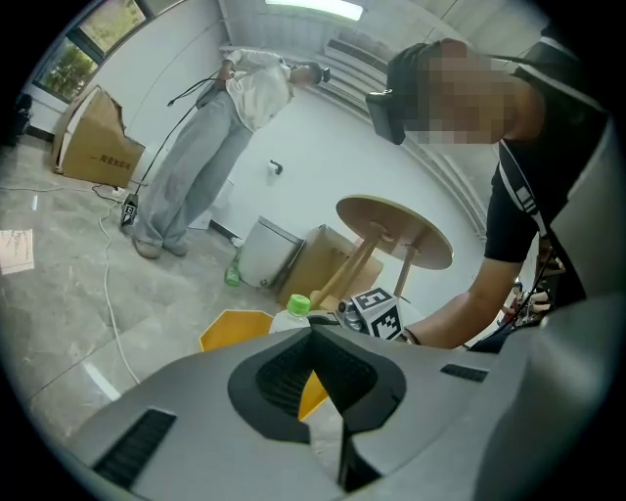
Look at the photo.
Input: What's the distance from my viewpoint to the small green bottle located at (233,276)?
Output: 0.91 m.
